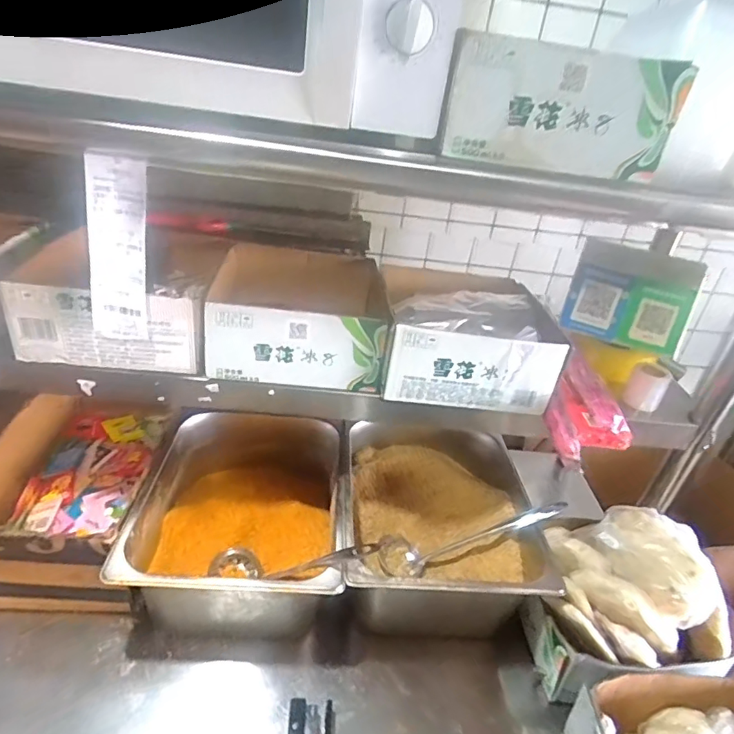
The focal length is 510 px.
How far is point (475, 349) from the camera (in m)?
0.648
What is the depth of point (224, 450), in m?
0.661
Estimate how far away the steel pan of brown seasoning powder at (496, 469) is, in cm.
76.8
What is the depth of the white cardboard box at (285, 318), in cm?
68.6
